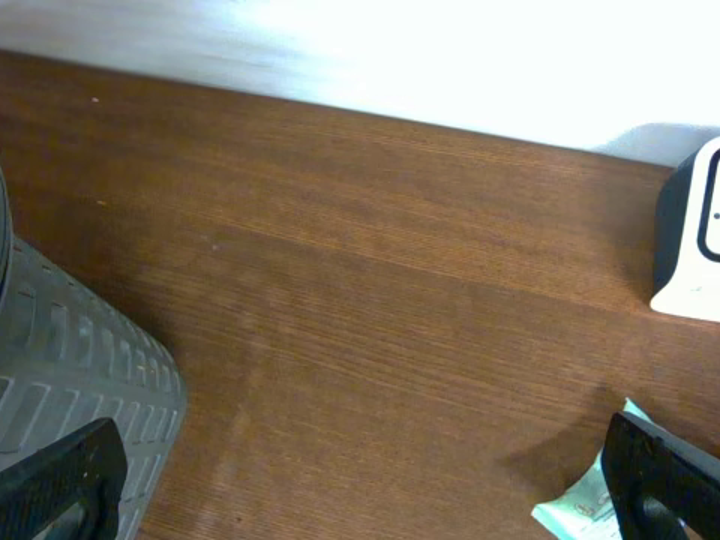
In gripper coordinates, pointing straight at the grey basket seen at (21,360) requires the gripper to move down.
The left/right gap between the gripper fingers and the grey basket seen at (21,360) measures 0.133 m left.
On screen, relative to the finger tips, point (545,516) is lower.
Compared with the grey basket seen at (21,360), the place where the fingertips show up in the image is lower.
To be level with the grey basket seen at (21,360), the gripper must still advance 0.081 m.
